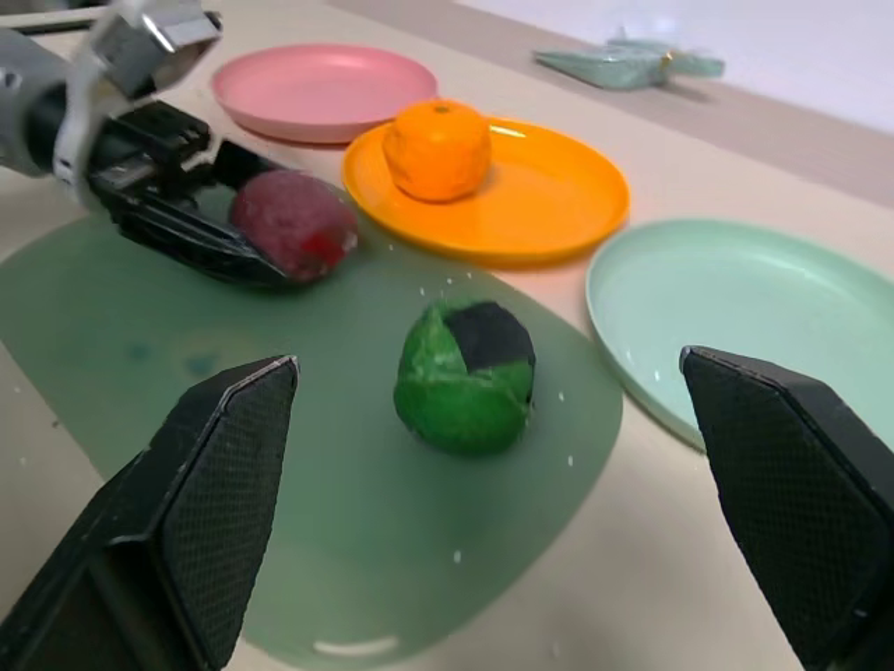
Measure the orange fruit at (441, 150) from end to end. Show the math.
Real span ≈ 6.7 cm
Opposite edges: (384, 150), (489, 150)
Span in the image = 489 − 384 = 105 px
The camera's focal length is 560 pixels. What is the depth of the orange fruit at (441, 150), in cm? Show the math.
Depth = focal length × real span / span in the image = 560 × 6.7 / 105 = 35.7 cm
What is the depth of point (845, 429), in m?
0.066
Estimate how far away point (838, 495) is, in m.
0.062
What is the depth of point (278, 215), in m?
0.255
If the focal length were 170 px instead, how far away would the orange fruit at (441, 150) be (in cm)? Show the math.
Depth = focal length × real span / span in the image = 170 × 6.7 / 105 = 10.8 cm
